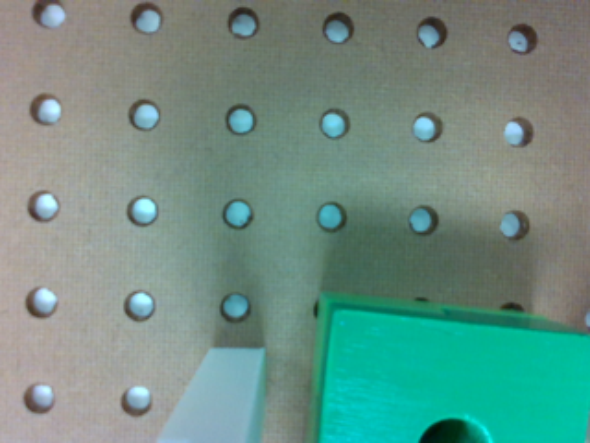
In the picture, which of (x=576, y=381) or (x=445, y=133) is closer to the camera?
(x=576, y=381)

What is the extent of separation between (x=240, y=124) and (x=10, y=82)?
0.06 m

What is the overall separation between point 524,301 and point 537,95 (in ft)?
0.19

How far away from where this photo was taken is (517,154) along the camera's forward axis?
15.7 centimetres

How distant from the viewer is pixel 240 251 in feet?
0.50

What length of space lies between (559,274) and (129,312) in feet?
0.39

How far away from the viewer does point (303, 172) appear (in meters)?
0.15

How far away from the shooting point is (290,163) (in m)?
0.15

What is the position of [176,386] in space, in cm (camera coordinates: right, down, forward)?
(-3.2, 4.5, 15.3)

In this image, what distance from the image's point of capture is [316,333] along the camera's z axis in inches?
6.08

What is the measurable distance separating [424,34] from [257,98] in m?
0.05

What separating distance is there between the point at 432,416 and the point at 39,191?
0.370 ft

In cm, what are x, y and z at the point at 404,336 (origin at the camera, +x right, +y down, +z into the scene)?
(2.4, 2.5, 12.4)

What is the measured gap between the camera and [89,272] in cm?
15.1

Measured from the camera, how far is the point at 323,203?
154mm

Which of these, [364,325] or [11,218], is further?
[11,218]

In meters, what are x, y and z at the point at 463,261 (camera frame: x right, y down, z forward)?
(0.046, 0.011, 0.157)

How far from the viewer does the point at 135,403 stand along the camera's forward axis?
154mm

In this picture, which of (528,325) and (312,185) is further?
(312,185)

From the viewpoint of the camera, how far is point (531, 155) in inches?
6.19
